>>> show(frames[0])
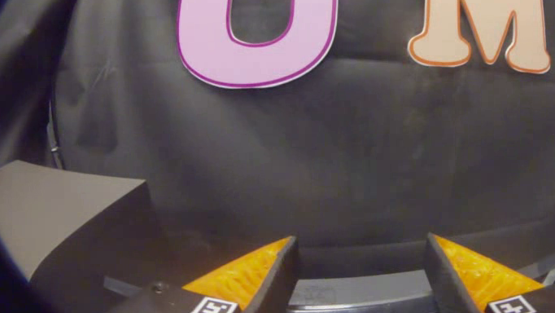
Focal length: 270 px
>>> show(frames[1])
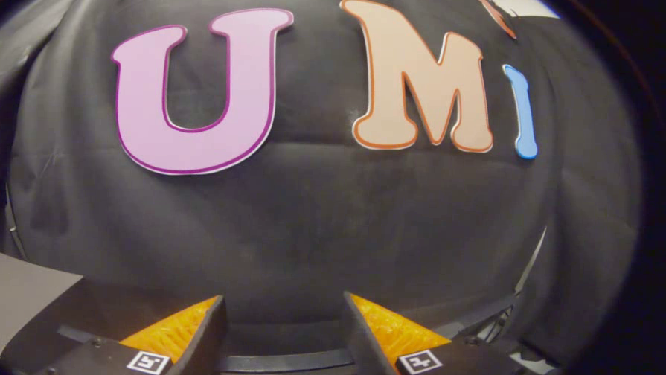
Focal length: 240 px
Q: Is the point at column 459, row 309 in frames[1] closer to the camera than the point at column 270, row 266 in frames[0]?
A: no
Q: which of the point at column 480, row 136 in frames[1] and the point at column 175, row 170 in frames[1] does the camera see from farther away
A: the point at column 480, row 136 in frames[1]
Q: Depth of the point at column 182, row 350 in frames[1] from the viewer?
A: 6.2cm
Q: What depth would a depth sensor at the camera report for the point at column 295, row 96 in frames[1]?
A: 31.5cm
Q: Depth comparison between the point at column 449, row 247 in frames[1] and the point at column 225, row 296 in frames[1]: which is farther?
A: the point at column 449, row 247 in frames[1]
